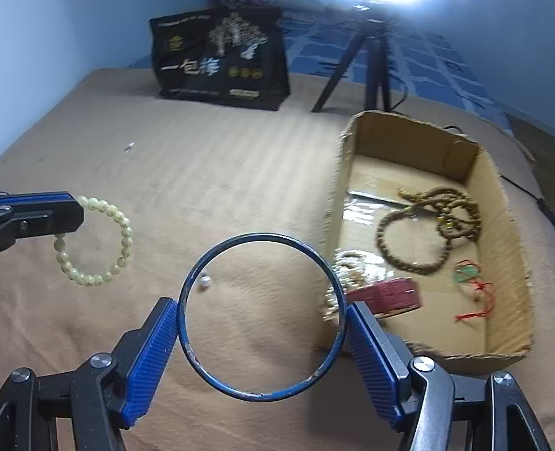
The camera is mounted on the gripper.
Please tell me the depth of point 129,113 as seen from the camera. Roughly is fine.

45 cm

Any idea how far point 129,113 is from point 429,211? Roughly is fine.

49 cm

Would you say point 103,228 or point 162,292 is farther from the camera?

point 103,228

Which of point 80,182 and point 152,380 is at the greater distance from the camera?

point 80,182

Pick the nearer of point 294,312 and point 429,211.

point 294,312

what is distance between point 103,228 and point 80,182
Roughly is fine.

11 cm

